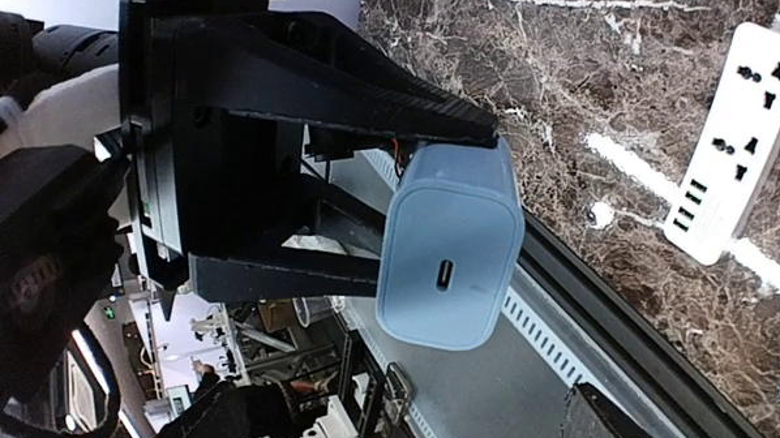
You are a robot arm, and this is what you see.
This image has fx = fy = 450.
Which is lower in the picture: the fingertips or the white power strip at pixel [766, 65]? the fingertips
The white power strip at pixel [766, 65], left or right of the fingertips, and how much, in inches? right 8.4 inches
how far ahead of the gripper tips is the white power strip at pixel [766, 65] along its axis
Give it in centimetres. approx. 14.8 centimetres
